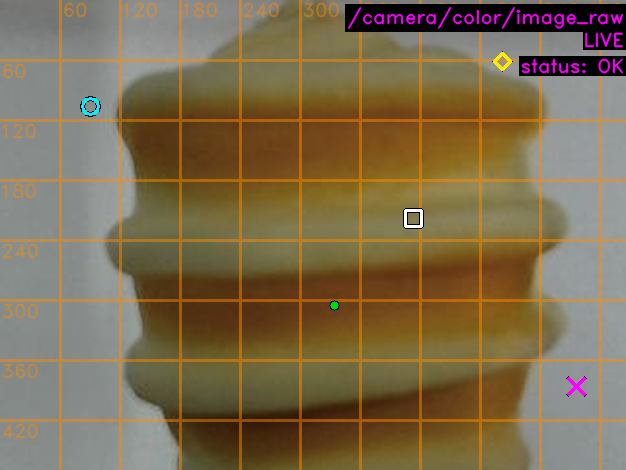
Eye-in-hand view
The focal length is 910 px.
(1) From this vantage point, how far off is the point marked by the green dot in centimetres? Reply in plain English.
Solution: Depth: 11.3cm.
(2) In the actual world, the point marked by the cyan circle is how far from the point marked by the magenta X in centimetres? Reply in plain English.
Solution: roughly 15.5cm
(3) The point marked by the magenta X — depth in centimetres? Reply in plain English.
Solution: Around 26.1cm.
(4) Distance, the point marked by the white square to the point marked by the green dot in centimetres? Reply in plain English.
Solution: Best guess: 1.5cm.
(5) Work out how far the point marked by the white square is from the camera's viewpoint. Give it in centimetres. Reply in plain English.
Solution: The camera is 11.2cm from the point marked by the white square.
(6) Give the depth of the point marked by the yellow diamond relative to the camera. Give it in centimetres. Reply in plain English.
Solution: About 23.5cm.
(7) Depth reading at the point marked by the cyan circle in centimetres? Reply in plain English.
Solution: Maybe 22.2cm.
